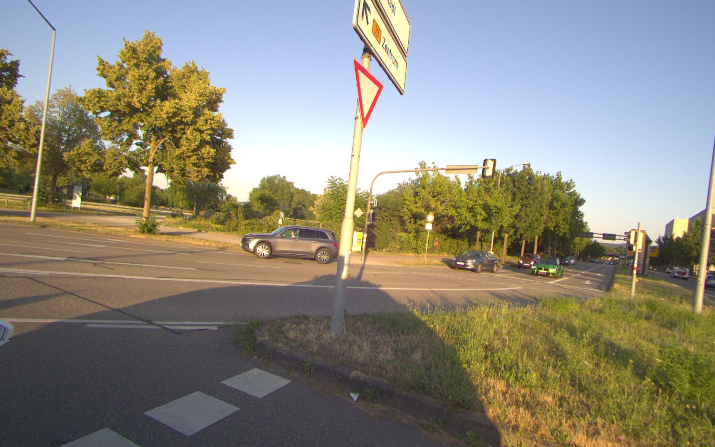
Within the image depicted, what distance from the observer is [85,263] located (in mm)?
9299

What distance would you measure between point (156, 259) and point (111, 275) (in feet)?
12.6

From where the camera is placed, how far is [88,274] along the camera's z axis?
7.84 metres

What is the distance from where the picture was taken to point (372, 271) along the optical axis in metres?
16.9

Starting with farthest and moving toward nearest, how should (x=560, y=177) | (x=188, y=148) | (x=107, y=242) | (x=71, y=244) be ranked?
(x=560, y=177)
(x=188, y=148)
(x=107, y=242)
(x=71, y=244)

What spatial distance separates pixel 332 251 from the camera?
17766 millimetres

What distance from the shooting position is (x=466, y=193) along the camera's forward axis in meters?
34.7

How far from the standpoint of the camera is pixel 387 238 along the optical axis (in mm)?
33054

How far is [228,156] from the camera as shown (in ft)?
73.0

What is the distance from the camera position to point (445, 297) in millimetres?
11013

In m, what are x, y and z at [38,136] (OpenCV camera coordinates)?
(-17.53, -5.08, 20.09)

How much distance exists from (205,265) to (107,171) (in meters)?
12.6

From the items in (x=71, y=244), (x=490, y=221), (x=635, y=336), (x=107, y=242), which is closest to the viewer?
(x=635, y=336)

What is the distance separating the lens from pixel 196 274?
977cm

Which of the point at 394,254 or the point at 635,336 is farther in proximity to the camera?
the point at 394,254

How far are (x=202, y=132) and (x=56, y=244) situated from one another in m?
9.43

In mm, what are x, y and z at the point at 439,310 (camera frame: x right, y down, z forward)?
(1865, 1711, 8480)

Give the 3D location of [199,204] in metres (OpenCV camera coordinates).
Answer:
(-20.71, -3.63, 47.76)

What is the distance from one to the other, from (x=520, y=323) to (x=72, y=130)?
105 ft

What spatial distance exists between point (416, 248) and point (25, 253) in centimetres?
2898

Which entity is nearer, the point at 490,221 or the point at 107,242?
the point at 107,242

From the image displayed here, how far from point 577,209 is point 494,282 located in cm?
4666

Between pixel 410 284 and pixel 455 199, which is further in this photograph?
pixel 455 199
